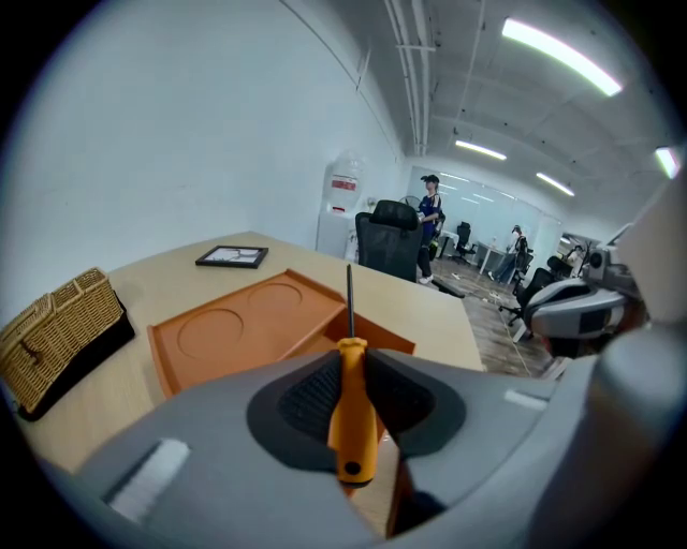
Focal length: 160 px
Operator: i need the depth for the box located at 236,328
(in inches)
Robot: 6.5 in.
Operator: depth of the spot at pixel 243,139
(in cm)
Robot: 51.5 cm.
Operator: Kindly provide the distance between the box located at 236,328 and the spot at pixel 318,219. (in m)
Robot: 1.243 m.
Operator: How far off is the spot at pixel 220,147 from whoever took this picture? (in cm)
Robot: 44.8 cm.
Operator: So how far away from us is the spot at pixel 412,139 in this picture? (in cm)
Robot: 327.6 cm.
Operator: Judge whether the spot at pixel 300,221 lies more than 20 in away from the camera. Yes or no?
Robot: Yes.
